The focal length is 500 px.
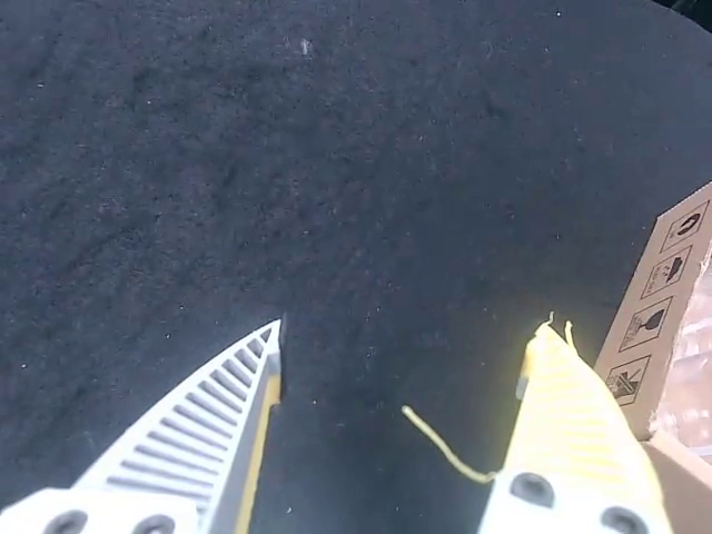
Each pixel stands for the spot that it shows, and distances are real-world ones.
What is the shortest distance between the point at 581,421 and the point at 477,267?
0.461 feet

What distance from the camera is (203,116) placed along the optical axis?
0.231 metres

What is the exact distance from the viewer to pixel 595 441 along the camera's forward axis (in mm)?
89

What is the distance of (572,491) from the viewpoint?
74 mm

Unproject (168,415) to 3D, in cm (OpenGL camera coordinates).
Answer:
(-3.2, -2.9, -9.4)

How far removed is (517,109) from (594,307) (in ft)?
0.374

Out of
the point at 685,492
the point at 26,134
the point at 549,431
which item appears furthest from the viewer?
the point at 26,134

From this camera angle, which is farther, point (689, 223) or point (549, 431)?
point (689, 223)

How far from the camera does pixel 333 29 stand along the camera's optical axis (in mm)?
270

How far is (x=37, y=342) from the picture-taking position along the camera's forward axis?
0.180m

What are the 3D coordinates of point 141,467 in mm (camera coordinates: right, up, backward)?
(-33, -34, -83)

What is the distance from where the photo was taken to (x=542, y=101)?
28.4cm

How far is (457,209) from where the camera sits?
24.2 centimetres

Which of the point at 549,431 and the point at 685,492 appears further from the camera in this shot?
the point at 685,492

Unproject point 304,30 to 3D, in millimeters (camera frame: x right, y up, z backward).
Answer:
(-20, 120, -265)

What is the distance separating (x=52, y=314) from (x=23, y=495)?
0.198 feet

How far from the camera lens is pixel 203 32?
0.249 metres

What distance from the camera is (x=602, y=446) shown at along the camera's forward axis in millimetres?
88

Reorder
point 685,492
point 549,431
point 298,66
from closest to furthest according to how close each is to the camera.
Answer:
point 549,431, point 685,492, point 298,66

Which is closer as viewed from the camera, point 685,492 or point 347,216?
point 685,492

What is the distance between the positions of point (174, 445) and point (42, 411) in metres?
0.112

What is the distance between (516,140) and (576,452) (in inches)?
8.27

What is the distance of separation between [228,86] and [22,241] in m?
0.112
